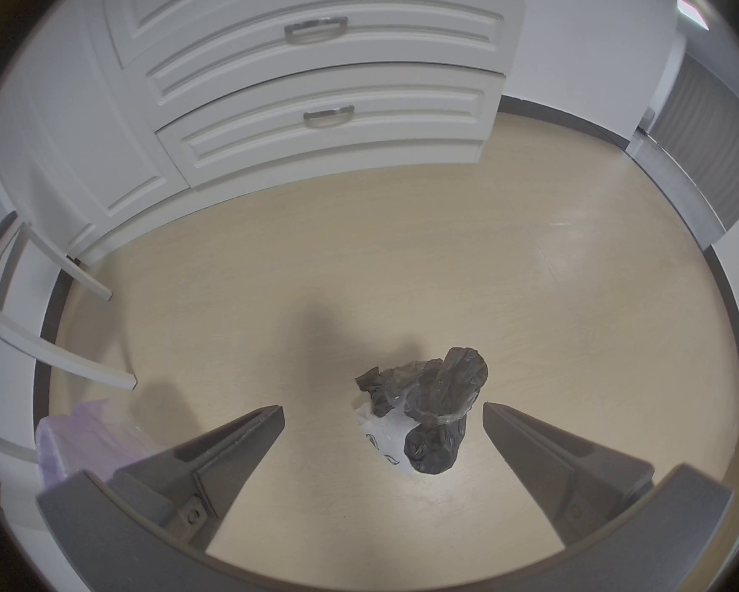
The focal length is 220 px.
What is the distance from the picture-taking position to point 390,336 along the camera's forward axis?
331mm

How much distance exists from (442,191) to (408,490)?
58.3 centimetres

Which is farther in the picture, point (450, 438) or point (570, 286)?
point (570, 286)

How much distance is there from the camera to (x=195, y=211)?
0.54m

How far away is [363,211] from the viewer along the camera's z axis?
46.0cm

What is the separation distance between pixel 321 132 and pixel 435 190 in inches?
11.74

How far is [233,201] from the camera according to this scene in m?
0.53

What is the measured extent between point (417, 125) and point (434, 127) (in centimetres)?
4.2

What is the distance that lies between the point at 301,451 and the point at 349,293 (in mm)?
256

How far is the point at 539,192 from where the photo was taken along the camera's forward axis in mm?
478

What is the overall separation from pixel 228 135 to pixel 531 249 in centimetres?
71.1

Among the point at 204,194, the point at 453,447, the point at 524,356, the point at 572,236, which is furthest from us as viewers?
the point at 204,194

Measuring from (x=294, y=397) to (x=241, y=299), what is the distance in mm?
213

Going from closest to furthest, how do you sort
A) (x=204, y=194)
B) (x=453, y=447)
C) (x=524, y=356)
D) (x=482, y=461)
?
(x=453, y=447) < (x=482, y=461) < (x=524, y=356) < (x=204, y=194)

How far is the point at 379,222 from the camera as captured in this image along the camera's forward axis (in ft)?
1.45

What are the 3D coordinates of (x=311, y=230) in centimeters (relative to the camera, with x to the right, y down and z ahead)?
(-12.4, -14.0, 44.8)

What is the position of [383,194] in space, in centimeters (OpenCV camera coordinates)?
(3.1, -23.7, 48.4)

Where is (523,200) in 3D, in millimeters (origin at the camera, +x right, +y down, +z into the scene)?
(397, -251, 462)

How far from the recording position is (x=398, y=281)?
1.230 ft

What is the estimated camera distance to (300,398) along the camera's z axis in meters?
0.30

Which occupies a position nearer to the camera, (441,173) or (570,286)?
(570,286)

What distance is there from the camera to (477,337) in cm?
31.9

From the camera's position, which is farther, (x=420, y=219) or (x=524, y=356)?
(x=420, y=219)
